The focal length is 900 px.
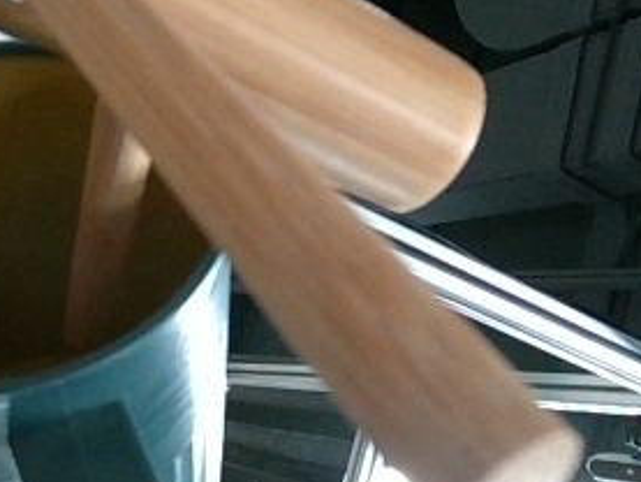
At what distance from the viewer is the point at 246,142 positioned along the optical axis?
6.9 centimetres

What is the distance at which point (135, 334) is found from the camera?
11.2 centimetres

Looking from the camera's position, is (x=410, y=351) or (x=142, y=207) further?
(x=142, y=207)

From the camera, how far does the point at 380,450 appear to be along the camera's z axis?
0.177ft

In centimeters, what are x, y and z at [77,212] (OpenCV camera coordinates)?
(-4.8, -0.6, 17.4)

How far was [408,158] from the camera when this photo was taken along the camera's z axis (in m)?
0.13

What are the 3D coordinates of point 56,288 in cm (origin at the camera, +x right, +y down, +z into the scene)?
(-5.6, 1.0, 18.5)

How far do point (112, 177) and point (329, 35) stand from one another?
0.115ft

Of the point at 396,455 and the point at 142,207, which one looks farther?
the point at 142,207

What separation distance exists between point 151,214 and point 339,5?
41 mm

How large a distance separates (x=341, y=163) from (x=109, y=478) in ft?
0.17

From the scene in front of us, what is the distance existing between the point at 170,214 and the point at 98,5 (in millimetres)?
54

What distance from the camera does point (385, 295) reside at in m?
0.06

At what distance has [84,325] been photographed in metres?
0.14

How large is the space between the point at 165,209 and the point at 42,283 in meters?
0.06

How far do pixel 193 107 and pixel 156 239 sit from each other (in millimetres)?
66

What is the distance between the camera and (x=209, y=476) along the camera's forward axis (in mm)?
150

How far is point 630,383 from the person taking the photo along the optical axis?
1.00 m

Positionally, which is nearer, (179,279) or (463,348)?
(463,348)

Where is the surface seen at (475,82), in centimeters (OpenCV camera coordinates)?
(2.1, -2.2, 13.3)

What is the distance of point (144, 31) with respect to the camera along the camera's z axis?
0.266 feet
